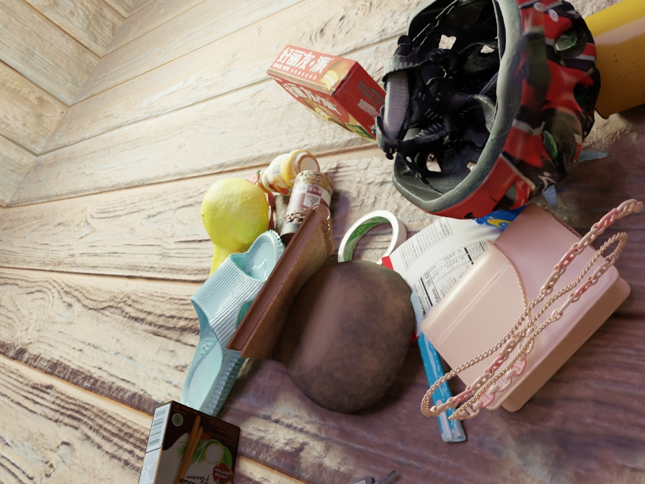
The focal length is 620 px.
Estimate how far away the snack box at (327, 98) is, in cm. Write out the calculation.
Endpoints: (272, 63), (380, 114)
Physical size ≈ 17.6 cm
Size in pixels = √((380 − 272)² + (114 − 63)²) = 119 px
Distance from the camera = focal length × physical size ÷ size in pixels = 620 × 17.6 ÷ 119 = 91.7 cm
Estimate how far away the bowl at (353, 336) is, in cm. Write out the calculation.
Endpoints: (374, 263), (320, 406)
Physical size ≈ 16.0 cm
Size in pixels = √((374 − 320)² + (406 − 263)²) = 153 px
Distance from the camera = focal length × physical size ÷ size in pixels = 620 × 16.0 ÷ 153 = 64.8 cm
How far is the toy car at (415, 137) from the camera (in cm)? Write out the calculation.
Endpoints: (375, 133), (446, 133)
Physical size ≈ 8.9 cm
Size in pixels = 446 − 375 = 71 px
Distance from the camera = focal length × physical size ÷ size in pixels = 620 × 8.9 ÷ 71 = 77.7 cm
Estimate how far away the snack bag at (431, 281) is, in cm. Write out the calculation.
Endpoints: (501, 230), (416, 336)
Physical size ≈ 14.0 cm
Size in pixels = √((501 − 416)² + (336 − 230)²) = 136 px
Distance from the camera = focal length × physical size ÷ size in pixels = 620 × 14.0 ÷ 136 = 63.8 cm
